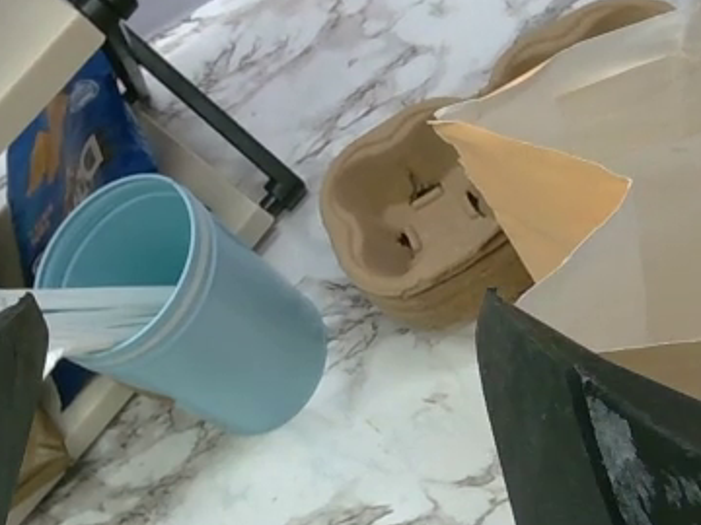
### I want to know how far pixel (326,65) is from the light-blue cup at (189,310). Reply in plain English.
Pixel (326,65) and the light-blue cup at (189,310) are 304 mm apart.

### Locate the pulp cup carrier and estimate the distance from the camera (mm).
(411,222), 448 mm

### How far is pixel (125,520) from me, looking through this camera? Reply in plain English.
The z-distance from the camera to pixel (125,520) is 508 mm.

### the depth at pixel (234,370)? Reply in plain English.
The z-distance from the camera to pixel (234,370) is 426 mm.

